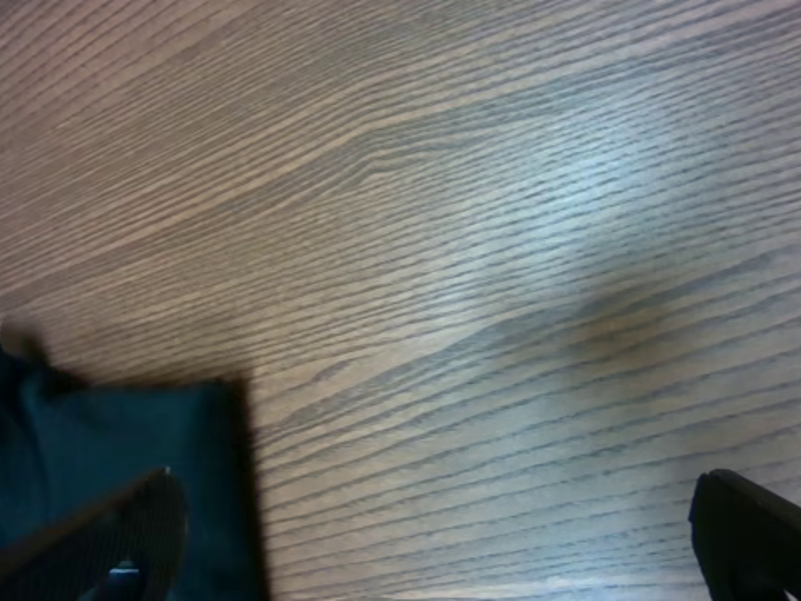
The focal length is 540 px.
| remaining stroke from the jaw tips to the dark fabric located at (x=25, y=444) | 7.5 inches |
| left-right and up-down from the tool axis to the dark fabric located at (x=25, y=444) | left 10.0 inches and down 5.9 inches |
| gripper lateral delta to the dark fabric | left 10.0 inches |
